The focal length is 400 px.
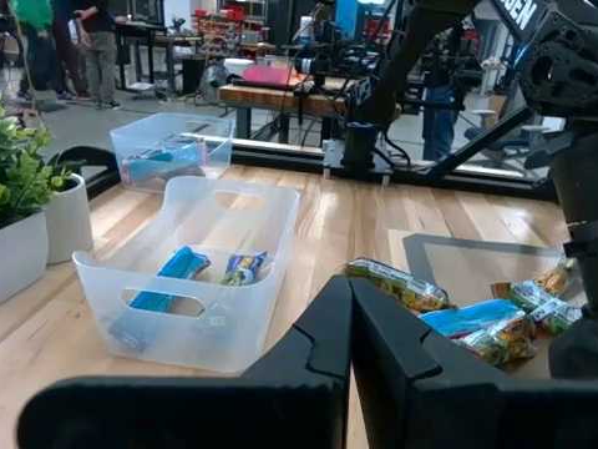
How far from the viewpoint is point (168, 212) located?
43.2 cm

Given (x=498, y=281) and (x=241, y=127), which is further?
(x=241, y=127)

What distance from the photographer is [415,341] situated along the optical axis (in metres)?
0.067

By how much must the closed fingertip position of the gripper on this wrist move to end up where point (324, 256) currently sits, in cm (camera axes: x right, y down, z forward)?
(1.5, 1.7, 36.6)

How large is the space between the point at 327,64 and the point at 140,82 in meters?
3.430

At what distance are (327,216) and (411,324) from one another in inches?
19.96

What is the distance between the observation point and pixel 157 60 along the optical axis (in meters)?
4.493

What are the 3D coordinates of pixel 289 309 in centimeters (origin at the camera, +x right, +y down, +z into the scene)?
(-0.8, 8.0, 37.8)

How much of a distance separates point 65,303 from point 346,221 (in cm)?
35.1

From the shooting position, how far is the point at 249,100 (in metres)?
1.730

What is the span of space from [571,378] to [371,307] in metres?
0.176

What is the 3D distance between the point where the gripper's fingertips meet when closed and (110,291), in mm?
220

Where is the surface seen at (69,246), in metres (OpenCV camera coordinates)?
(-0.236, 0.023, 0.424)

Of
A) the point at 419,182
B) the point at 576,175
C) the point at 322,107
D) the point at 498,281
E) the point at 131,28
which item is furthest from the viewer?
the point at 131,28

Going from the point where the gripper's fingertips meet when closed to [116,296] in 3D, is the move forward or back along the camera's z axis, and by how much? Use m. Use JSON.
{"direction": "forward", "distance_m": 0.168}

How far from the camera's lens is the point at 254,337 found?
0.973ft

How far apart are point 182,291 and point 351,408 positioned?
142 millimetres

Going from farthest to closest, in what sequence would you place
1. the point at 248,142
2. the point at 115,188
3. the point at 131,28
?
the point at 131,28 → the point at 248,142 → the point at 115,188

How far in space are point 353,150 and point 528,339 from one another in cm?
47.5

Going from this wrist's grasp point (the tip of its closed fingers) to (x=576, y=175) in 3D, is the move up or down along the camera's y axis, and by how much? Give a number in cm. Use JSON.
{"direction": "up", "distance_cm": 5.0}

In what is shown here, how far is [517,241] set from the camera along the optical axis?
0.548m

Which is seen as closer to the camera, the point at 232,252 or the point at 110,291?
the point at 110,291

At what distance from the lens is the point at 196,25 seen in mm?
4225

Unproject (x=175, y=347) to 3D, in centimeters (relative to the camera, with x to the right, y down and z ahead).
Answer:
(-9.0, 8.9, 29.6)

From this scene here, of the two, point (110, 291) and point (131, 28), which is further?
point (131, 28)

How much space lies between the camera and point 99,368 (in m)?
0.300

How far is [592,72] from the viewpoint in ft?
0.717
